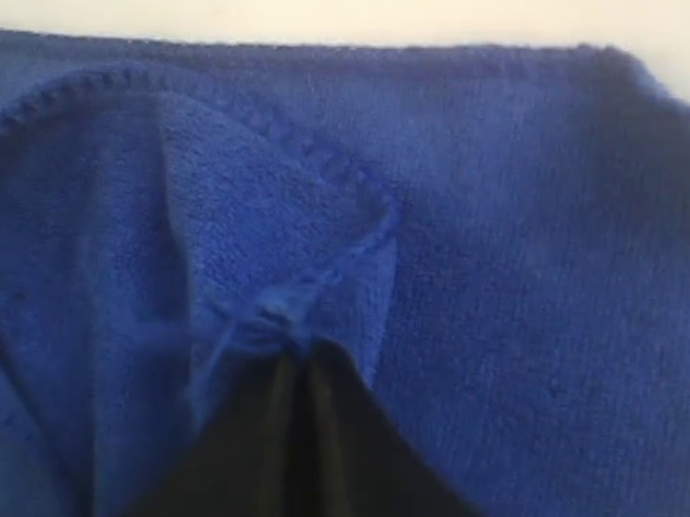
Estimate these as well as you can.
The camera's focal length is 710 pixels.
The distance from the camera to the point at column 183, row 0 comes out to sixteen centimetres.
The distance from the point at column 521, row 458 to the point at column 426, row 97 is six centimetres.
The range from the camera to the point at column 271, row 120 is fourteen centimetres.
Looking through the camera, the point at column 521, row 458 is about twelve centimetres away.
